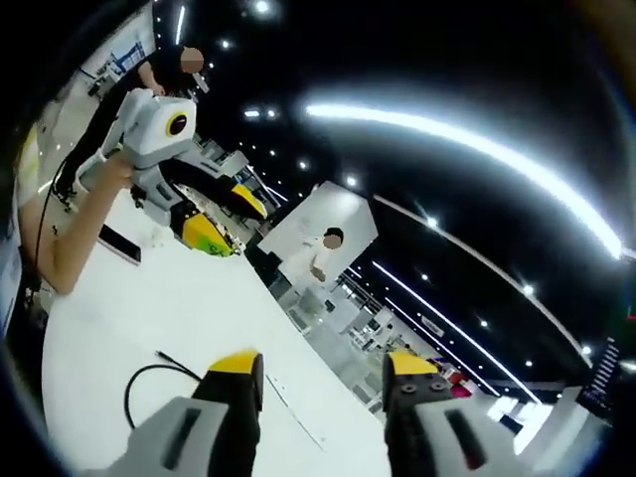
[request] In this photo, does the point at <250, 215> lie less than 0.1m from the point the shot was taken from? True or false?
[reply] false
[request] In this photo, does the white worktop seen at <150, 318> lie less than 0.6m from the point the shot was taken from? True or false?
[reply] true
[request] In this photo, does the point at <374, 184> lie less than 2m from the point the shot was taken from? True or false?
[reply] false
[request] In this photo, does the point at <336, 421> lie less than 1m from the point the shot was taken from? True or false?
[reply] true
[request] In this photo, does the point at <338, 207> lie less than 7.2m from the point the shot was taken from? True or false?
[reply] true
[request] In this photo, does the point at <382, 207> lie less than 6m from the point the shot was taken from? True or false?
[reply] true
